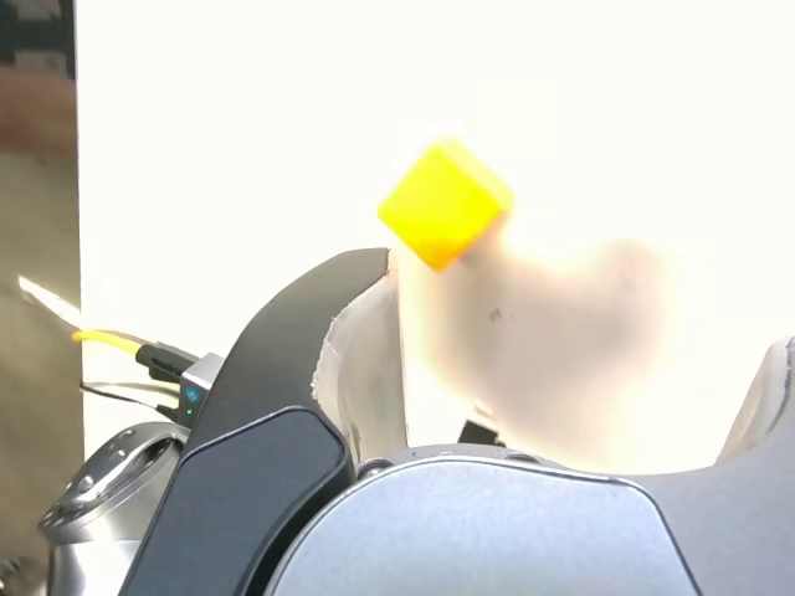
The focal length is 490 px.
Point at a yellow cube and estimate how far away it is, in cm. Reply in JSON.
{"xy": [449, 198], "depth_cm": 19.7}
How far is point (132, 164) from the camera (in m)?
0.286
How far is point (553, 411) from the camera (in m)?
0.265
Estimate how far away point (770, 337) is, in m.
0.217
